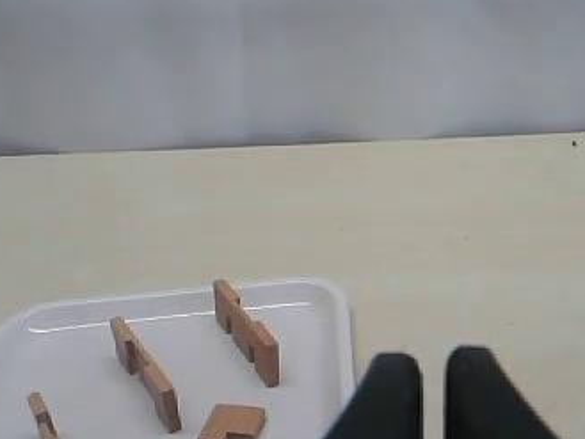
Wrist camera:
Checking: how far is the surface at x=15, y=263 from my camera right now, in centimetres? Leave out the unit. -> 60.2
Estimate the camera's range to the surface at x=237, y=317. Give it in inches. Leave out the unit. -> 18.7
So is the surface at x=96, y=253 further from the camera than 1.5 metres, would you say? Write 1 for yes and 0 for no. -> 0
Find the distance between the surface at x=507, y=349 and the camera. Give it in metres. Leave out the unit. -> 0.457
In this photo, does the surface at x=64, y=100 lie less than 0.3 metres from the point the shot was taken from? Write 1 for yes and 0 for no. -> 0
